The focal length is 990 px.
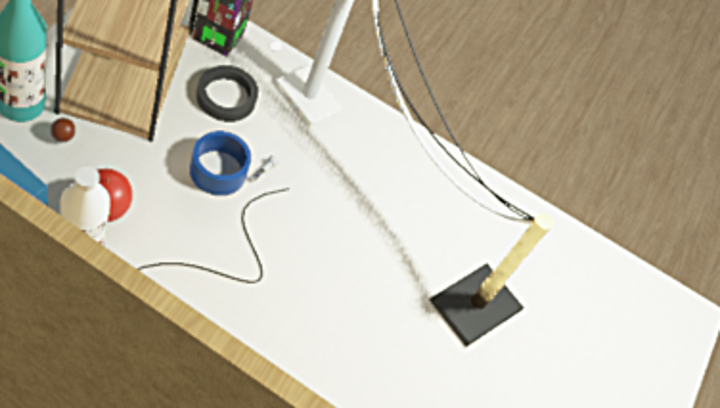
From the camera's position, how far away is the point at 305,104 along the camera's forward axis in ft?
5.438

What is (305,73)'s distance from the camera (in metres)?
1.693

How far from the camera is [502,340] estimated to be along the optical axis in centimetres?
154.3

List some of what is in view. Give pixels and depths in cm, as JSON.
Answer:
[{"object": "bottle", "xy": [20, 52], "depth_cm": 136.5}]

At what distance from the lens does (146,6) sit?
57.28 inches

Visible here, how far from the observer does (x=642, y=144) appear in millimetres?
2850

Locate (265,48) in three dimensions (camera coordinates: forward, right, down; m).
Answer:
(1.718, -0.168, -0.274)

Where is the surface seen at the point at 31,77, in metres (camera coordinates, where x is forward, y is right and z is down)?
(1.423, -0.491, -0.188)

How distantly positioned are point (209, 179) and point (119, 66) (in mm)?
273

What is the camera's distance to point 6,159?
1400 millimetres

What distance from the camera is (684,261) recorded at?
105.11 inches

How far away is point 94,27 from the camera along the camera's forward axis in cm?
140.8

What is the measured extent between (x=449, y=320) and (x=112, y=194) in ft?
1.755
